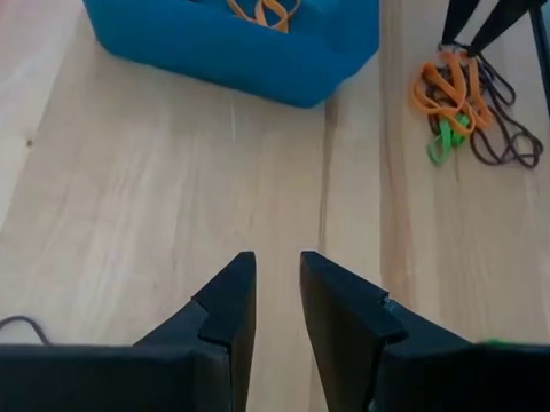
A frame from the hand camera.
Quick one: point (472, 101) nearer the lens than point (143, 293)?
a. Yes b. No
b. No
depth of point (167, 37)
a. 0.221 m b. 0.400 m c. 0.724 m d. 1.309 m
a. 0.221 m
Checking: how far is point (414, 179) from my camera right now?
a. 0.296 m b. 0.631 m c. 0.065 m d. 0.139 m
a. 0.296 m
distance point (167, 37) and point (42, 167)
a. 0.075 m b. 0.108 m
b. 0.108 m
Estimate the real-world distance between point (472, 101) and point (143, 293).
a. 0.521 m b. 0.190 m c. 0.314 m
c. 0.314 m
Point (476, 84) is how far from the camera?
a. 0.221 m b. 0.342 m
b. 0.342 m
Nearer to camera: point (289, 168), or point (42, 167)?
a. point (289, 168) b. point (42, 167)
b. point (42, 167)
